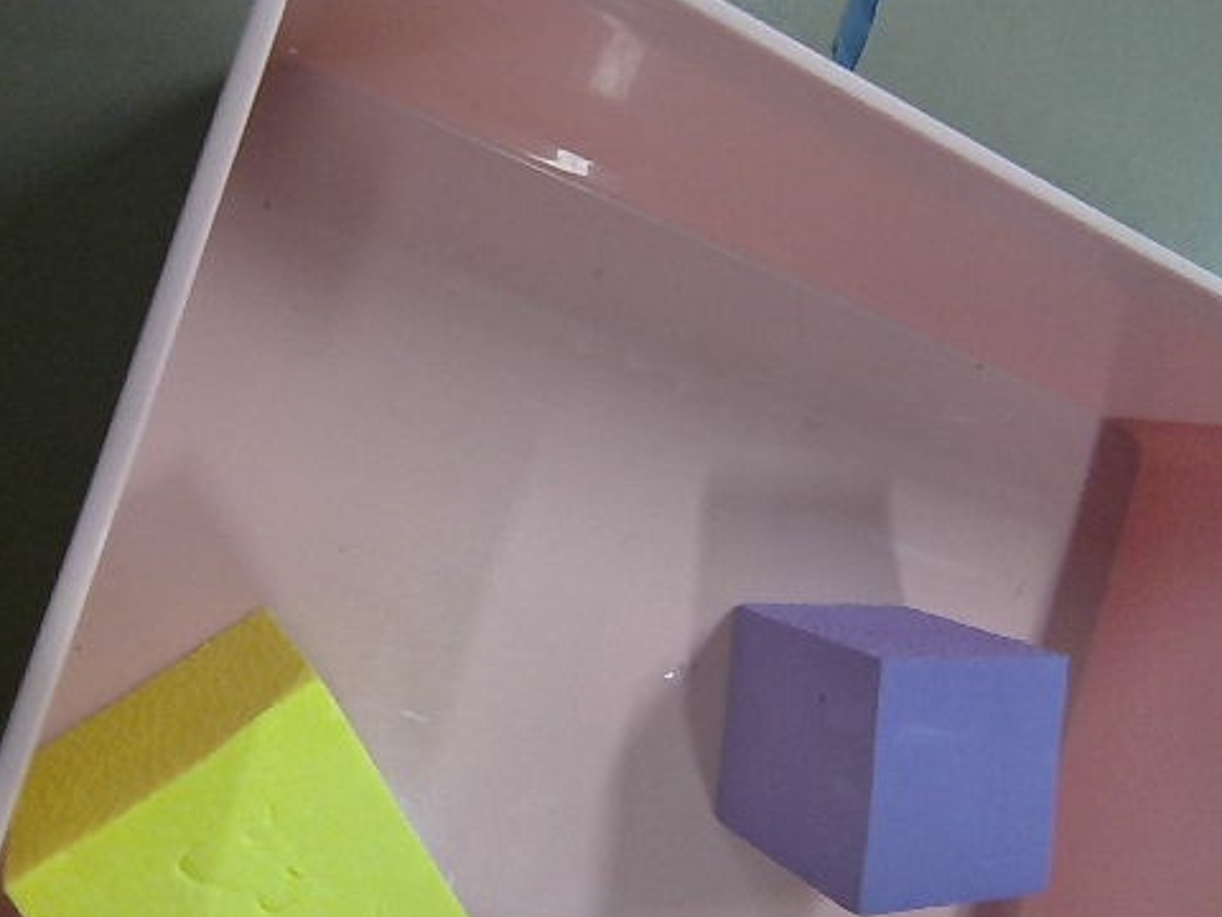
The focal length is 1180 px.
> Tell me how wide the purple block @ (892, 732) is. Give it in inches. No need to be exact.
3 inches
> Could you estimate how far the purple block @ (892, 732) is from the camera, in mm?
273 millimeters
